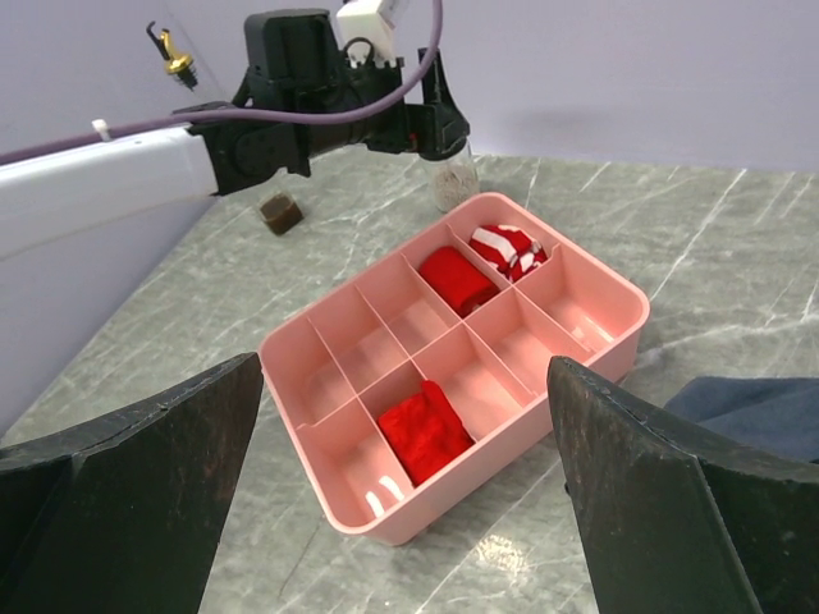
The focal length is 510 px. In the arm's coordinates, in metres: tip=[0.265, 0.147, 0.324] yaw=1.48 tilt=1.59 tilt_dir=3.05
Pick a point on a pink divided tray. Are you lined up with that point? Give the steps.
Pink divided tray: pixel (356, 352)
Spot straight below the gripper: (546, 589)
Error right in the picture ≈ -0.173 m
Error up in the picture ≈ 0.244 m
Picture right, in the arm's axes = (cos(yaw), sin(yaw)) = (cos(1.48), sin(1.48)) = (0.091, 0.996)
Picture up, in the arm's axes = (-sin(yaw), cos(yaw)) = (-0.996, 0.091)
Move = error right × picture right + error up × picture up = -0.173 × (0.091, 0.996) + 0.244 × (-0.996, 0.091) = (-0.259, -0.150) m
Target = tip + move = (0.265, 0.147) + (-0.259, -0.150) = (0.006, -0.003) m
Length of the move = √((-0.259)² + (-0.150)²) = 0.299 m
Lined up (within 0.02 m)? 0.299 ≥ 0.02, so no
